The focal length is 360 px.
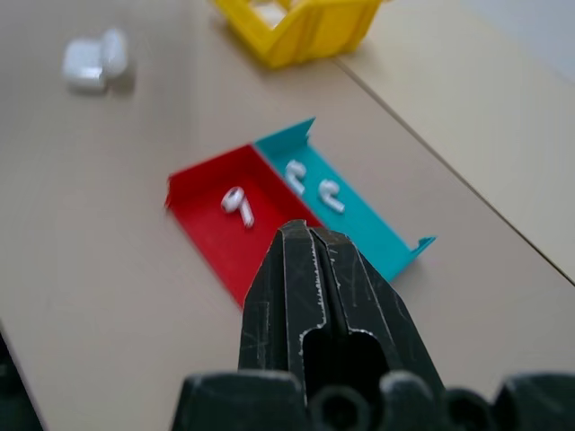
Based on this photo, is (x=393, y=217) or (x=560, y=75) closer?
(x=393, y=217)

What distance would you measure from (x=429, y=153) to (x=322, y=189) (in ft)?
0.504

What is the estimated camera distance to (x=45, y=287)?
217 millimetres

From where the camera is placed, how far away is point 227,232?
0.884 feet

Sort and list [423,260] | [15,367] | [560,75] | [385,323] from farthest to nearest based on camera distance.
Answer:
[560,75]
[423,260]
[15,367]
[385,323]

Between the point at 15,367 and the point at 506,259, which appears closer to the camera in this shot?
the point at 15,367

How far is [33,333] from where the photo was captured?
20.2cm

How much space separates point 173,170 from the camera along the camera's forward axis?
291mm

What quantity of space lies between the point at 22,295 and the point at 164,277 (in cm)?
8.3

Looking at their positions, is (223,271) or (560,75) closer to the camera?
(223,271)

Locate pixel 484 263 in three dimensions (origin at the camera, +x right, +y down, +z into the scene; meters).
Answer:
(0.181, 0.044, 0.315)

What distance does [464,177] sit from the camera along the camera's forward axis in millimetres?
376

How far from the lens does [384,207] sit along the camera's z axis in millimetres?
324

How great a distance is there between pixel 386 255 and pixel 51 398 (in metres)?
0.241

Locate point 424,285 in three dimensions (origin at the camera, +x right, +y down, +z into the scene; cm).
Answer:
(11.4, 5.8, 28.5)

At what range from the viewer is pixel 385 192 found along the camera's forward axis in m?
0.336

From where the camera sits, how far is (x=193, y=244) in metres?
0.259

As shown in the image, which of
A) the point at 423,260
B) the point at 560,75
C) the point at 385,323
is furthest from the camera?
the point at 560,75

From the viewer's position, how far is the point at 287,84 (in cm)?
39.2

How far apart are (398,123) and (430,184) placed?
8.8cm

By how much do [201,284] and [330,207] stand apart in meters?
0.125

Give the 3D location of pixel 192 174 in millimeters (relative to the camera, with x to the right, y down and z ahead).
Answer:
(-66, -29, 258)

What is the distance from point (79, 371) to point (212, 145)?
19.8 cm
